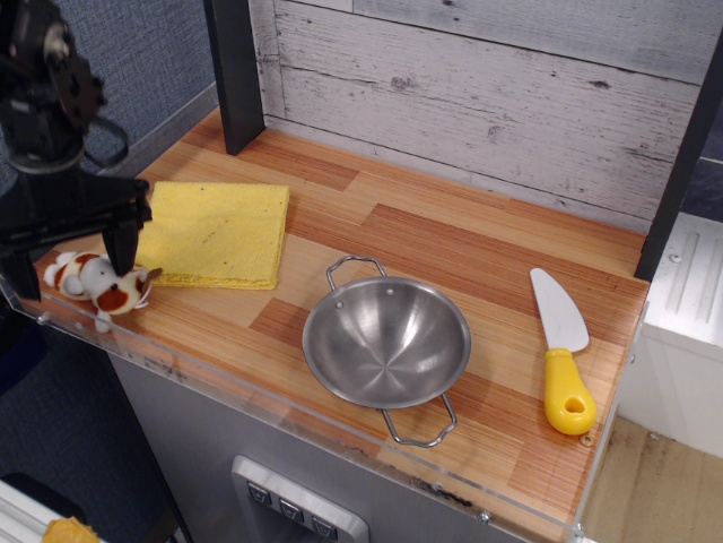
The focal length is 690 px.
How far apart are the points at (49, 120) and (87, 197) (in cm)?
7.3
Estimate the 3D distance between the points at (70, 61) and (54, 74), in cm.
1.5
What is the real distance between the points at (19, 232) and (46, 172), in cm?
6.6
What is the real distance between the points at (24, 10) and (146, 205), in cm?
15.8
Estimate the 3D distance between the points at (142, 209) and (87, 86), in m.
0.095
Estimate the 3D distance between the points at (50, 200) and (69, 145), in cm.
3.7
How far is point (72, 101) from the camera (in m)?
0.335
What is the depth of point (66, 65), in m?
0.320
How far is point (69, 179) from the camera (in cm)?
37.2
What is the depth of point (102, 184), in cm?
40.8
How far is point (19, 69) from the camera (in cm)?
30.5
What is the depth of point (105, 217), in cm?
41.6
